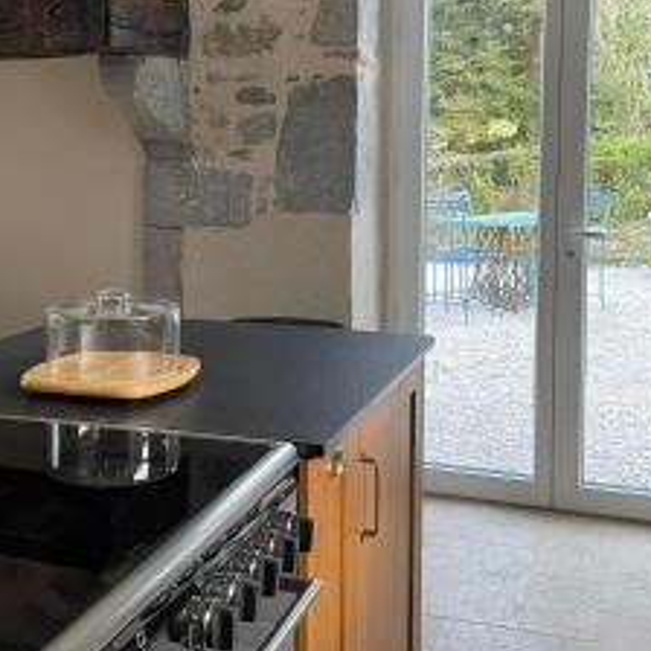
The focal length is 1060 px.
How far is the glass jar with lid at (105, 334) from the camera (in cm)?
219.7
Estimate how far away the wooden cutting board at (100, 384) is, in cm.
207.0
